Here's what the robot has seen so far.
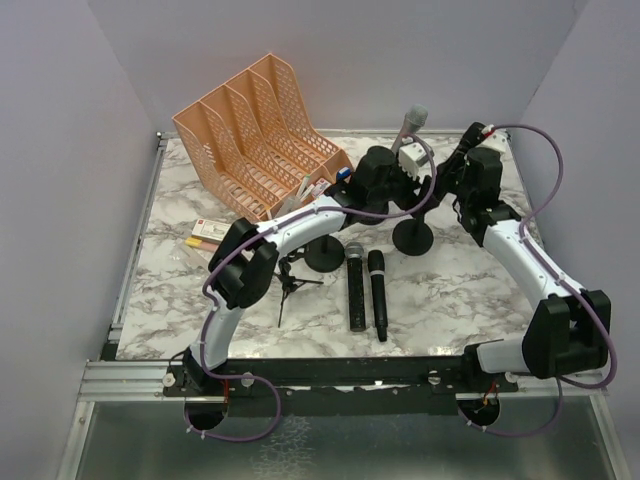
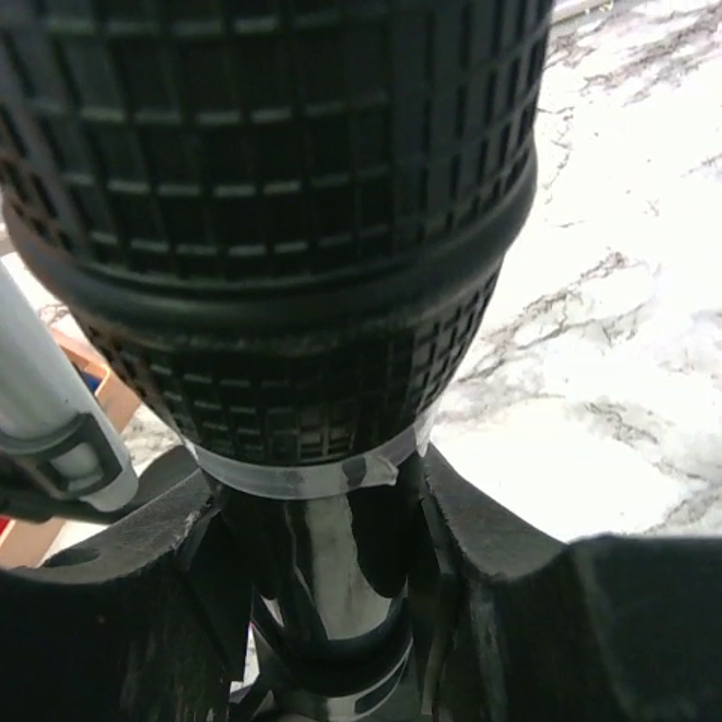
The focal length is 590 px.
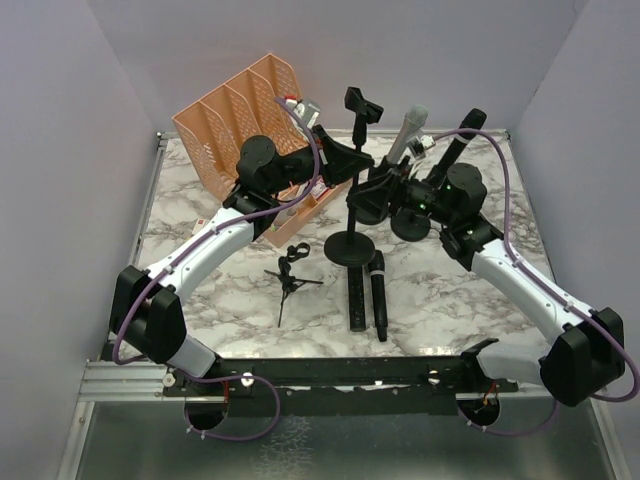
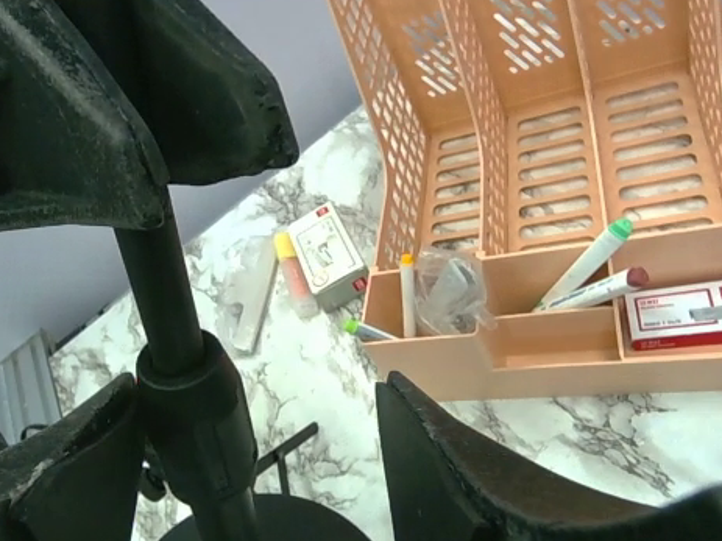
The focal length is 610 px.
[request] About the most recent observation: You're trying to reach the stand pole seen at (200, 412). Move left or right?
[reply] left
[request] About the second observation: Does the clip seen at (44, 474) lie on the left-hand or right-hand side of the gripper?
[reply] left
